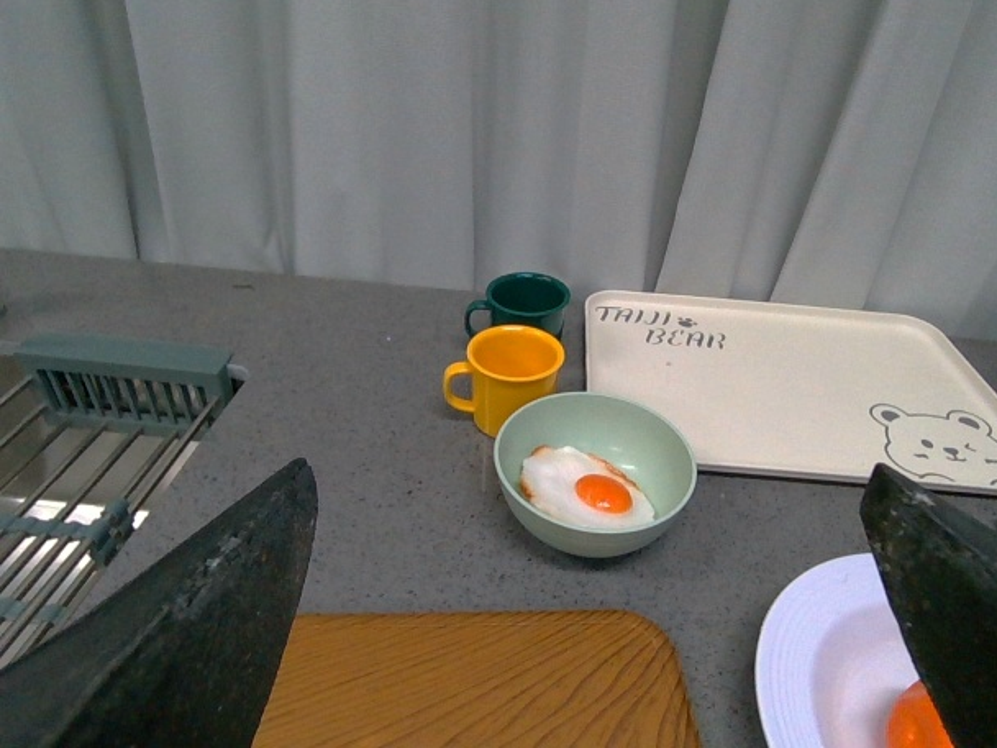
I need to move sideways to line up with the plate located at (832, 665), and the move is 0.164 meters to the right.
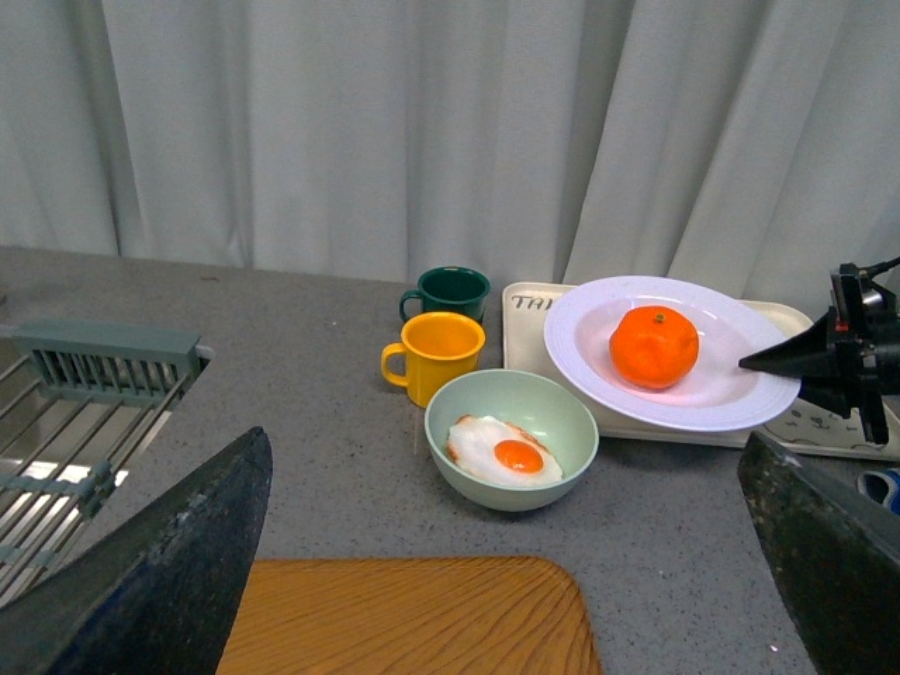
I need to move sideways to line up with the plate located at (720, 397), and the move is 0.211 meters to the right.
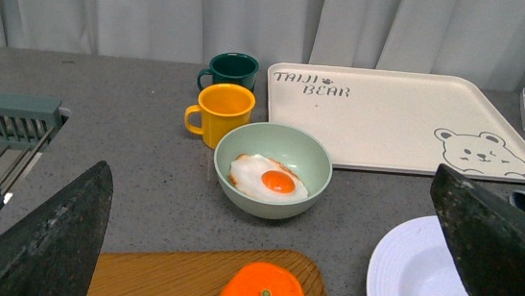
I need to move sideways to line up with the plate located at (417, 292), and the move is 0.167 meters to the right.
